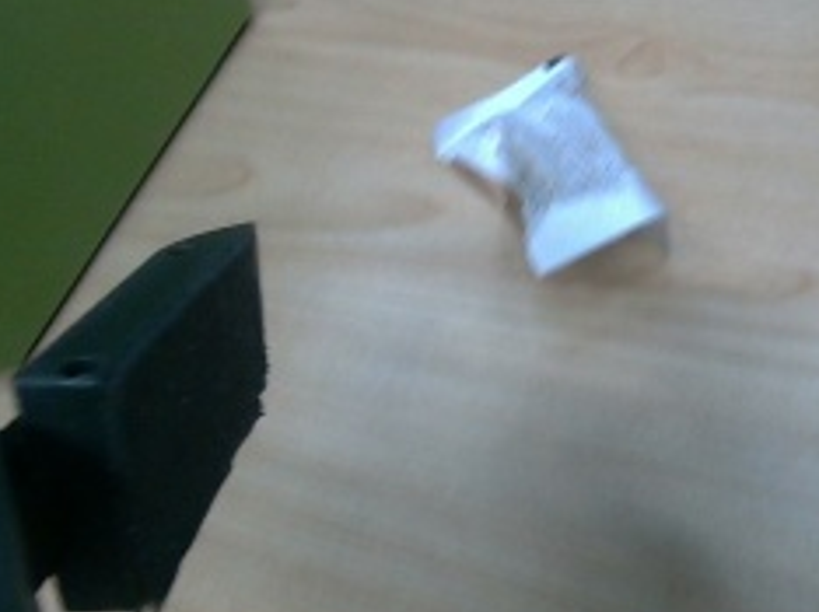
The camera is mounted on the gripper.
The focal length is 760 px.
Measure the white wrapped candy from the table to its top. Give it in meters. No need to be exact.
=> Approx. 0.02 metres
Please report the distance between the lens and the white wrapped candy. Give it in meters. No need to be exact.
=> Approx. 0.17 metres
